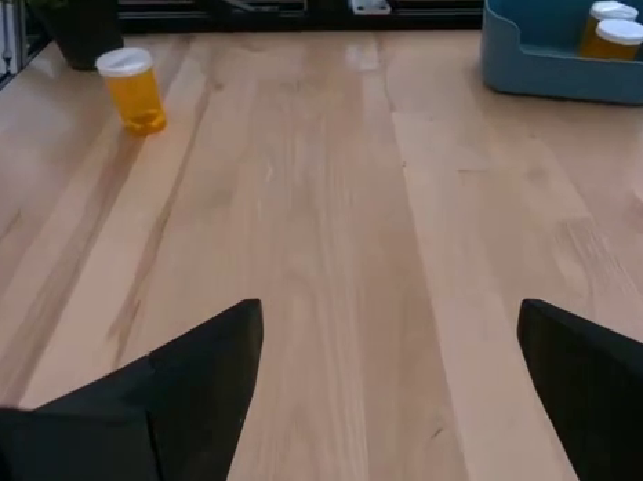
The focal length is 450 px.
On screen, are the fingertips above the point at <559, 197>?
no

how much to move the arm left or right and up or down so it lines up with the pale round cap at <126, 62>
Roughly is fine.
left: 8 inches, up: 3 inches

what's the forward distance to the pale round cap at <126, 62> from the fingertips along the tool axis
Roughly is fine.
12 inches

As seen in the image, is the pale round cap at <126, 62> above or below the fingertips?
above

